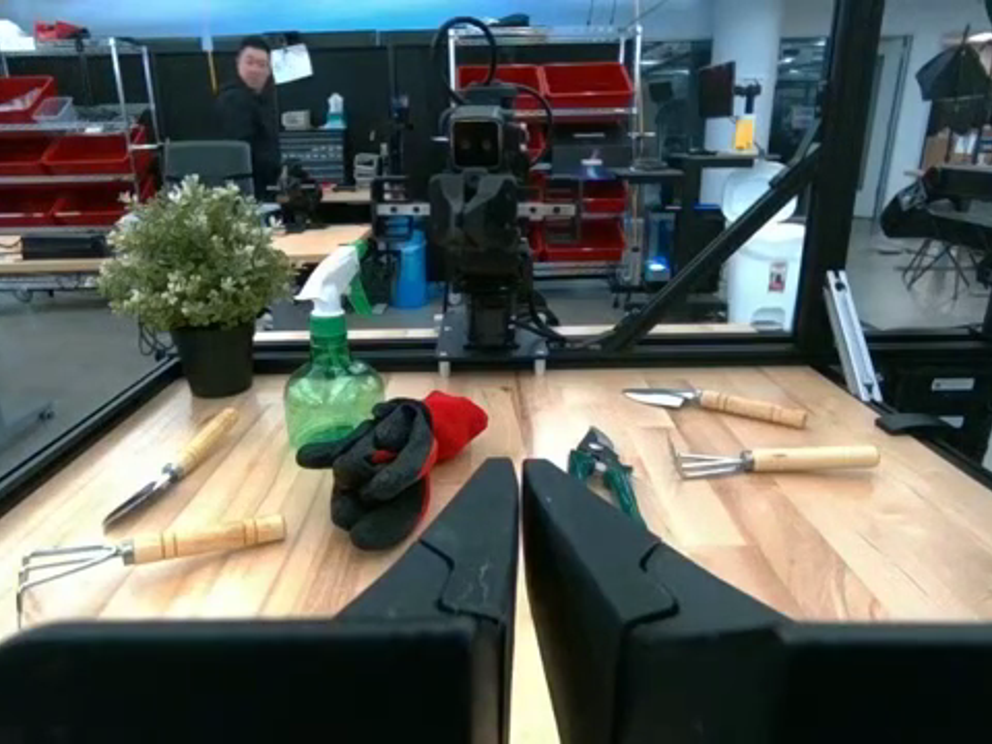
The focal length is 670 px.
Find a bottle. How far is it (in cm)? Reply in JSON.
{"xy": [333, 389], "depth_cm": 52.1}
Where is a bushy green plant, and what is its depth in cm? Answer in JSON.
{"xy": [195, 275], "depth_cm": 61.7}
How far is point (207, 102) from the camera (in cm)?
470.1
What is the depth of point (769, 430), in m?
0.589
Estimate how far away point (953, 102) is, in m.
4.589
